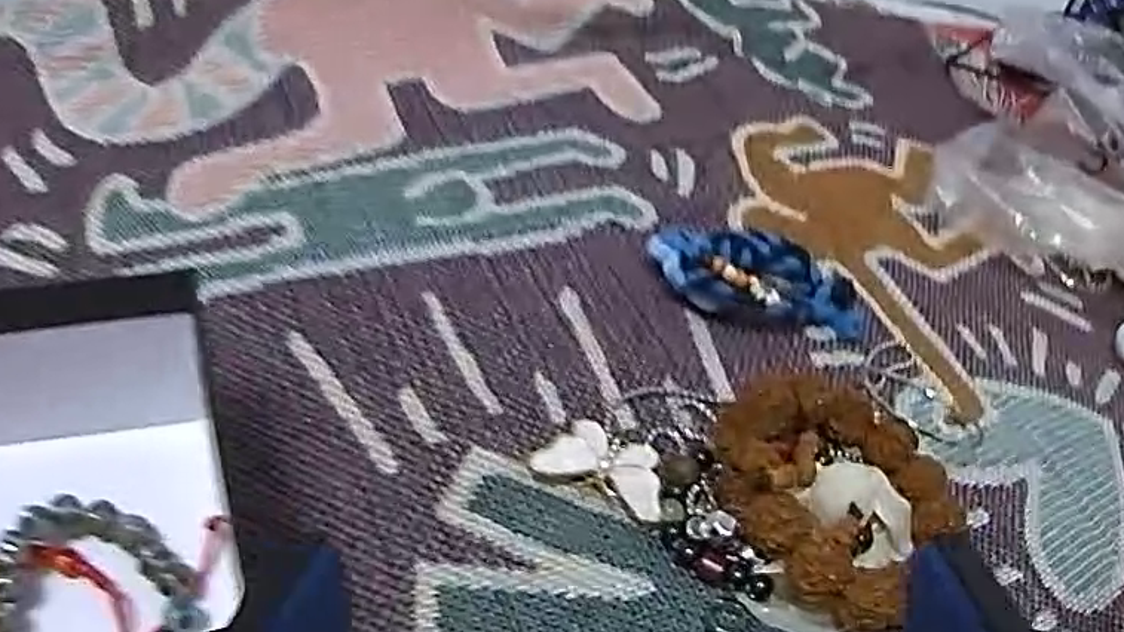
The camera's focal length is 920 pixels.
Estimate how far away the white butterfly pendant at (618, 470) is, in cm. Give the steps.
Real size ~ 3.5 cm
Edge pixels: (551, 440), (659, 489)
Size in the image = sqrt((659 - 551)**2 + (489 - 440)**2) = 119 px
Depth = focal length * real size / size in the image = 920 * 3.5 / 119 = 27.1 cm
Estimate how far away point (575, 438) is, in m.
0.270
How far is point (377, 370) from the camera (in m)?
0.277
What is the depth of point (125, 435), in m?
0.230
